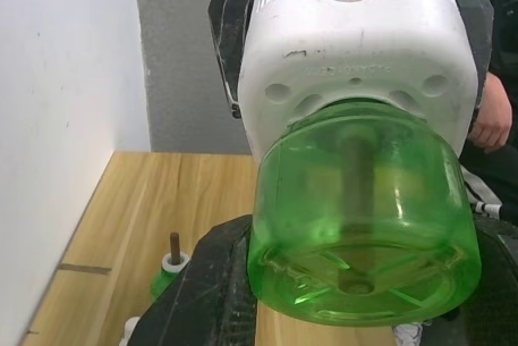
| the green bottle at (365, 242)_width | 4 centimeters. |
